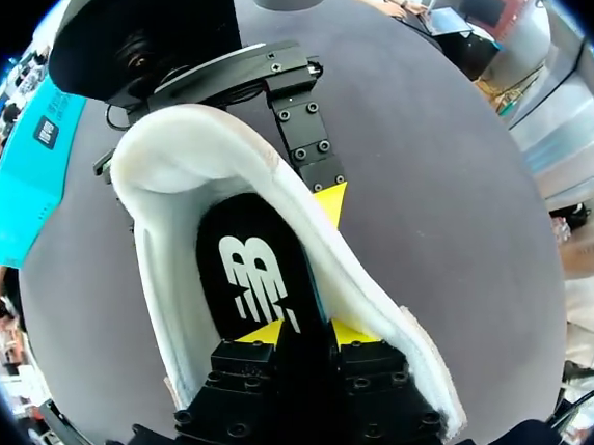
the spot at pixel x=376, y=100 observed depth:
19.1 cm
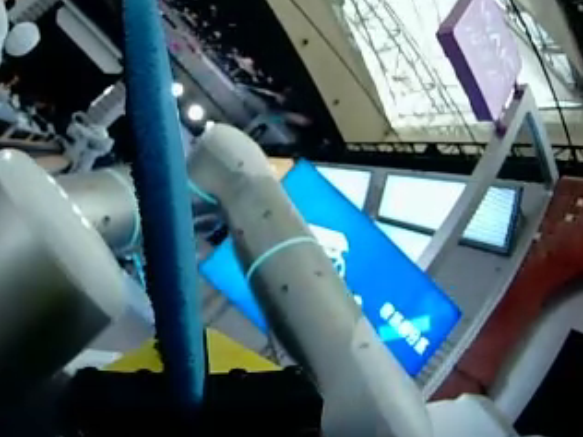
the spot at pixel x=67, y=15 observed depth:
452.1 cm
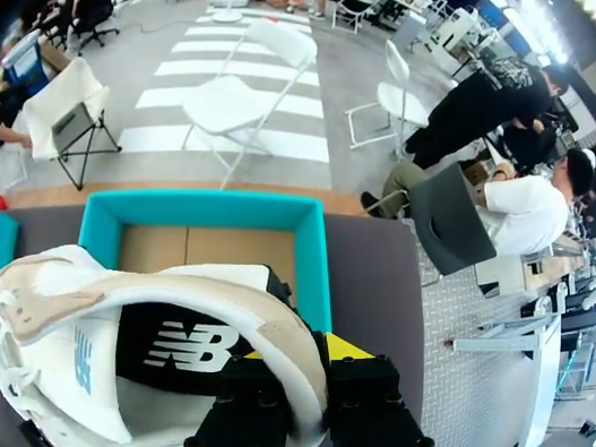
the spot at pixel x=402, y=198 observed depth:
115.8 cm
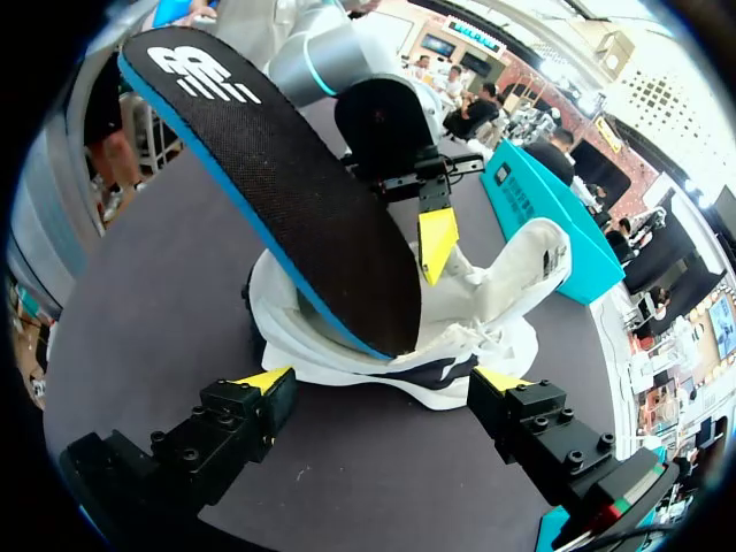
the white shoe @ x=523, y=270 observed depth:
15.6 cm
